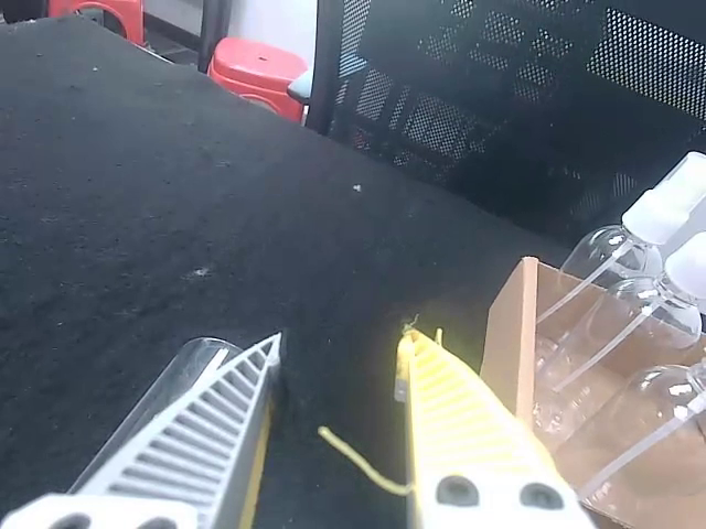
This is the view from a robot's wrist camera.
The direct distance between the box near [513, 332] and the red stool near [259, 73] works out to 90.2cm.
Looking through the camera, the box near [513, 332] is about 24.9cm away.
From where the picture was taken, the surface at [129, 164] is about 31.6cm away.
The red stool near [259, 73] has a depth from the camera of 101.3cm.
